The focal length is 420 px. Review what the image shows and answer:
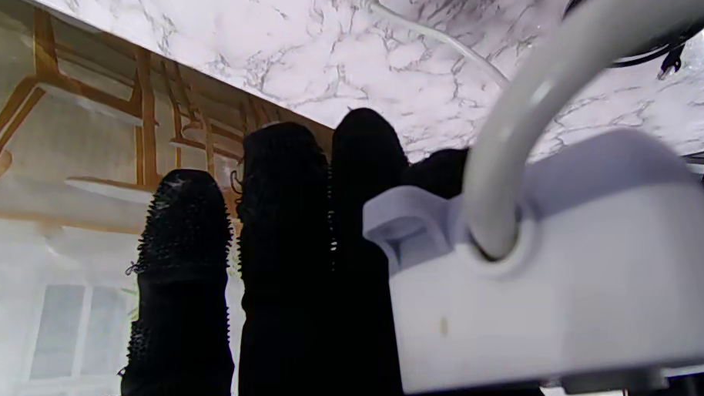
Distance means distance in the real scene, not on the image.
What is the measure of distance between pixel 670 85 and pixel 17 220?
2.490 feet

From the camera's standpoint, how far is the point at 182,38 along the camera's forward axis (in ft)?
1.378

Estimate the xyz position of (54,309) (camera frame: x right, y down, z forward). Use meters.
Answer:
(-0.315, 0.117, 0.486)

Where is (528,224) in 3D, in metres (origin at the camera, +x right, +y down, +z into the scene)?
(0.025, 0.004, 0.058)

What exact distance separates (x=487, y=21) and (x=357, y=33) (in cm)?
12.4

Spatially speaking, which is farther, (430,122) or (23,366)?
(430,122)

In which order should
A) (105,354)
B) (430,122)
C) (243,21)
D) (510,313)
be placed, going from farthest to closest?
(430,122), (105,354), (243,21), (510,313)

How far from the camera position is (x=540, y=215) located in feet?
0.190

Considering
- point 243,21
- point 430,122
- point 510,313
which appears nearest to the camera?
point 510,313

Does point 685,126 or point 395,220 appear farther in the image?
point 685,126

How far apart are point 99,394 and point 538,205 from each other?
0.563 m

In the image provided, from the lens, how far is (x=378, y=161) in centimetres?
10.0

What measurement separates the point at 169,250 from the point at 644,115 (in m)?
0.627

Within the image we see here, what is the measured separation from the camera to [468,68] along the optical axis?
1.463 feet

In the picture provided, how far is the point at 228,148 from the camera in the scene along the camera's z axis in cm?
73.4

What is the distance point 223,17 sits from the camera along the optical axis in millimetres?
388

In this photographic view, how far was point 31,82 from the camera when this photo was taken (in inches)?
21.68

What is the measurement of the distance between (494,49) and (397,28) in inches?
4.19

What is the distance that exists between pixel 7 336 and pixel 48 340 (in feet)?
0.113

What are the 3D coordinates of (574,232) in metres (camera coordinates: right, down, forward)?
(0.030, 0.005, 0.055)

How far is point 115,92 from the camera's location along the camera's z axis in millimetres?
625

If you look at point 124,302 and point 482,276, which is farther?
point 124,302

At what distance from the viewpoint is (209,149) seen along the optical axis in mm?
702
